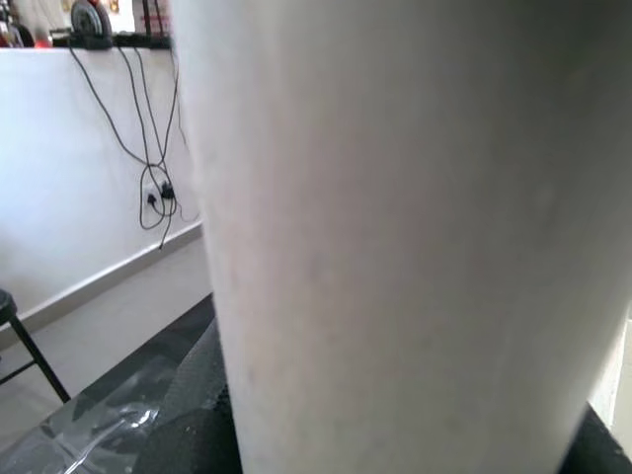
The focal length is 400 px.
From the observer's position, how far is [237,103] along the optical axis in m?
0.052

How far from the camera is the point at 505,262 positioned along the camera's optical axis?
0.051 meters

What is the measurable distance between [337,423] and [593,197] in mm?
48

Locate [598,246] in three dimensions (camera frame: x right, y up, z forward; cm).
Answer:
(3.8, -0.2, 5.4)

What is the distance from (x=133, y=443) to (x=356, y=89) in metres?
0.223

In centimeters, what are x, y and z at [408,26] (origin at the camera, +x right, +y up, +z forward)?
(1.0, 2.3, 4.5)

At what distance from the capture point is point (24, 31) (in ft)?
3.414

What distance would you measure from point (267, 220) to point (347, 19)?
0.088 ft

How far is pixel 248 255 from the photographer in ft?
0.193

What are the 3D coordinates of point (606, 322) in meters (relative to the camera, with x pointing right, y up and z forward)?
(0.045, -0.014, 0.061)

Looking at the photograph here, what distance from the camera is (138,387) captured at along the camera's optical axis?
23.3 centimetres

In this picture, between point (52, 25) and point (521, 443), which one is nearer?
point (521, 443)

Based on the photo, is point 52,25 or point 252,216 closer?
point 252,216

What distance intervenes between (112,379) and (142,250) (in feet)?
4.632

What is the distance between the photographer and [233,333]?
6.5cm

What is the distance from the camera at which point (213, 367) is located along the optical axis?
0.072 m

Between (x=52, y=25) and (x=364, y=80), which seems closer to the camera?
(x=364, y=80)

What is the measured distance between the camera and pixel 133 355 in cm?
23.2

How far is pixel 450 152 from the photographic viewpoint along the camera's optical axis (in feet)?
0.156

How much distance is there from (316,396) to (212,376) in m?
0.021
